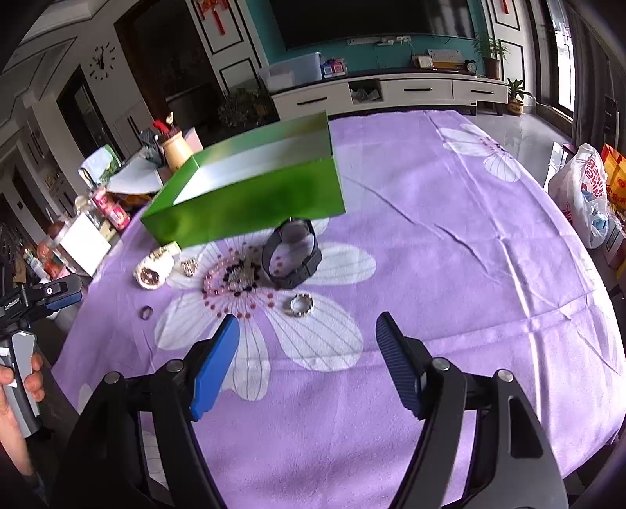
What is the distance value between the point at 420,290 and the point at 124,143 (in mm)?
3454

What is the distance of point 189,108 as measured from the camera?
266.2 centimetres

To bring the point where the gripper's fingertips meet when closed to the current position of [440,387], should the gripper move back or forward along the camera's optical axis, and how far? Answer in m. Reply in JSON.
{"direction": "back", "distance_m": 0.071}

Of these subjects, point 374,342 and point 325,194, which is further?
point 325,194

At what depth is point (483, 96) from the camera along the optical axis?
1256 millimetres

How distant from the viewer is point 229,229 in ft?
0.949

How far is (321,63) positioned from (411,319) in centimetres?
200.3

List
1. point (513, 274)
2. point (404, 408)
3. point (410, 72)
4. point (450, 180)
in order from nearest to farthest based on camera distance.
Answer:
point (404, 408) → point (513, 274) → point (450, 180) → point (410, 72)

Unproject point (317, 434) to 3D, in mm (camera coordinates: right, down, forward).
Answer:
(6, 121, 130)

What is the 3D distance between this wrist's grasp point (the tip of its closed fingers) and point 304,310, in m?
0.073

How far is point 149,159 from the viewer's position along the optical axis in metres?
0.446

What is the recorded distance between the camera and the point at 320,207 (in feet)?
0.868

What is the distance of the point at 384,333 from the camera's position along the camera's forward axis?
0.326 ft

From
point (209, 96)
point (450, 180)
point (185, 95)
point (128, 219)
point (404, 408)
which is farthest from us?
point (209, 96)

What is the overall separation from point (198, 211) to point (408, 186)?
26.1 cm

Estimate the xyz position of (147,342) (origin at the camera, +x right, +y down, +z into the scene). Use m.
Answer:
(-0.187, 0.101, 0.219)

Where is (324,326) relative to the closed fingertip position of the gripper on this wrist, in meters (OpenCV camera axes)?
(0.011, 0.021, 0.058)

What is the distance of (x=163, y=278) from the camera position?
27.4 cm

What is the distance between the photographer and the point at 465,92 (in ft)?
4.207

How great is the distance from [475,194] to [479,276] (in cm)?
12.7

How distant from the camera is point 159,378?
0.060 metres

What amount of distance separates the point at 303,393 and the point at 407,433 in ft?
0.261

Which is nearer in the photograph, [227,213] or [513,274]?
[513,274]

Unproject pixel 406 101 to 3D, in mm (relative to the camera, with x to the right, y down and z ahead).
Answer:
(752, -1182, 1479)

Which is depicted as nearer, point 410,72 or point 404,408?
point 404,408

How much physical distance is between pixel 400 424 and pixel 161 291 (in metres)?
0.299

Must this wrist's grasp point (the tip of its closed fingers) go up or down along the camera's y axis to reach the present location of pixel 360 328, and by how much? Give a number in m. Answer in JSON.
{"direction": "down", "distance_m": 0.020}
